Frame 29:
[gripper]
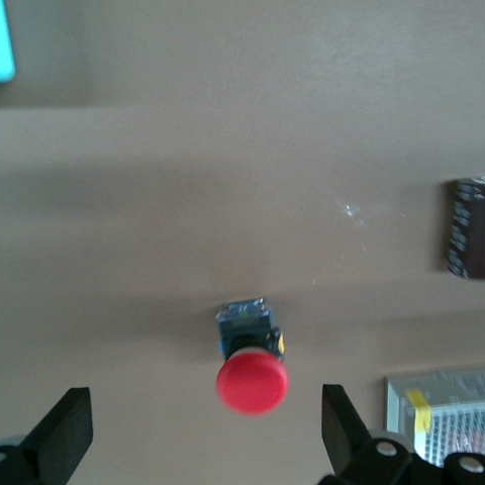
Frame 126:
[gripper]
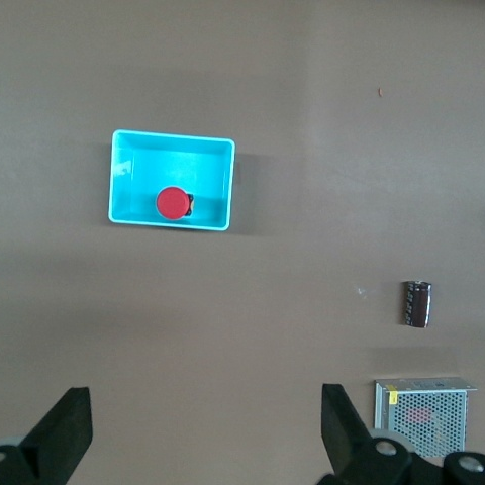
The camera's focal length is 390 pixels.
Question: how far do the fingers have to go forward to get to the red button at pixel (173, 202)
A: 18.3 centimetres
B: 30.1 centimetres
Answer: B

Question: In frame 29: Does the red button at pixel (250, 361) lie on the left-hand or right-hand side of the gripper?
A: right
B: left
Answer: A

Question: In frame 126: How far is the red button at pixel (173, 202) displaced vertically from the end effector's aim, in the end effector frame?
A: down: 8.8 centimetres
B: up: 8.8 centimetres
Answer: B

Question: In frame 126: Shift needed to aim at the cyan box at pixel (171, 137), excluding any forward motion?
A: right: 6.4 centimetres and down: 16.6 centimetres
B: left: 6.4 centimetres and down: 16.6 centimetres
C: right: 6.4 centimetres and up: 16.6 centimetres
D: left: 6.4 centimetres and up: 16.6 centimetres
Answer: D

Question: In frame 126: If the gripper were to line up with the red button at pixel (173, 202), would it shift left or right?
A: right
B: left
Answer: B

